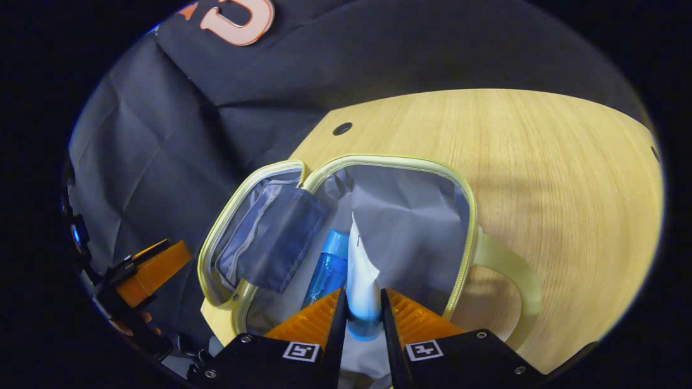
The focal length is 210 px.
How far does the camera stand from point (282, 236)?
9.39 inches

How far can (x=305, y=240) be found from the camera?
25.9 cm

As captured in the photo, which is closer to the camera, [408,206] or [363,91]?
[408,206]

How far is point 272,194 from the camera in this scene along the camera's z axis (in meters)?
0.380

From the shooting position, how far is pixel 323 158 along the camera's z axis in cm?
43.7

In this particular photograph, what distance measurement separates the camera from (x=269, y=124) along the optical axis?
0.681 metres

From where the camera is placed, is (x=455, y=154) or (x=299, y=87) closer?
(x=455, y=154)

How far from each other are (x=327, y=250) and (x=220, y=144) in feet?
2.505

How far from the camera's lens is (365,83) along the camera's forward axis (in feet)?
1.389

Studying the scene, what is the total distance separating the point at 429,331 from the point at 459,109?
0.393 m

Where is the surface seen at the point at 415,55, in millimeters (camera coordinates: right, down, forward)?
(129, -315, 294)

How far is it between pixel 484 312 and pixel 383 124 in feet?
1.316

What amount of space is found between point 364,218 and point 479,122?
267 millimetres

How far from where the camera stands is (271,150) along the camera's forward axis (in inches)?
31.18

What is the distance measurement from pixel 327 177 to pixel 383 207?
3.37 inches

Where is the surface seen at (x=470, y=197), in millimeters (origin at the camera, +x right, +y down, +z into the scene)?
(101, 2, 142)

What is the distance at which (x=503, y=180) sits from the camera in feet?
0.649

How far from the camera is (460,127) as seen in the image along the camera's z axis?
28.5 centimetres

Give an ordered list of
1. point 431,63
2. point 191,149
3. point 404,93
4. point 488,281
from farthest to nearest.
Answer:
point 191,149 > point 404,93 > point 431,63 > point 488,281

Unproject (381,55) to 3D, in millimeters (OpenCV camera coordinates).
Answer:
(66, -329, 324)

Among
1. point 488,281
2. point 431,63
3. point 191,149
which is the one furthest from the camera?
point 191,149

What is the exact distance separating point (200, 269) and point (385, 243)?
36.1 cm

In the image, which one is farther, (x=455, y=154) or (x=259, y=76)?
(x=259, y=76)
